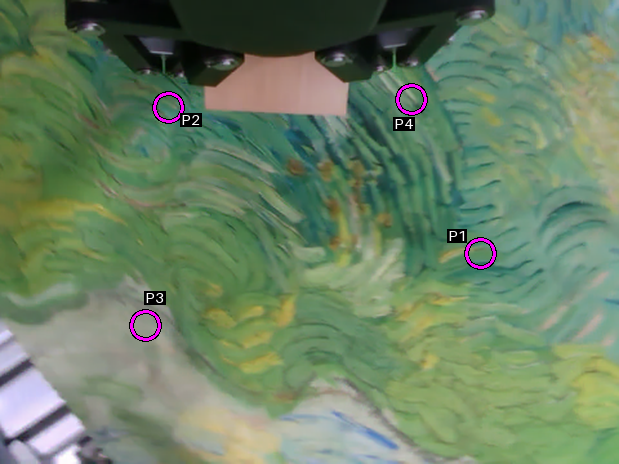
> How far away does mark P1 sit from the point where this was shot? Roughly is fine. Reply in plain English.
16 inches from the camera.
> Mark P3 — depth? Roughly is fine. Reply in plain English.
15 inches or so.
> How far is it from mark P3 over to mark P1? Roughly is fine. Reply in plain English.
Roughly 9 inches in a straight line.
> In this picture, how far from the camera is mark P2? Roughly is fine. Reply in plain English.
Mark P2 sits about 15 inches away.
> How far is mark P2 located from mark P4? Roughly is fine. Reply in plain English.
About 6 inches, straight-line.
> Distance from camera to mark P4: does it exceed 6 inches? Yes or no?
yes
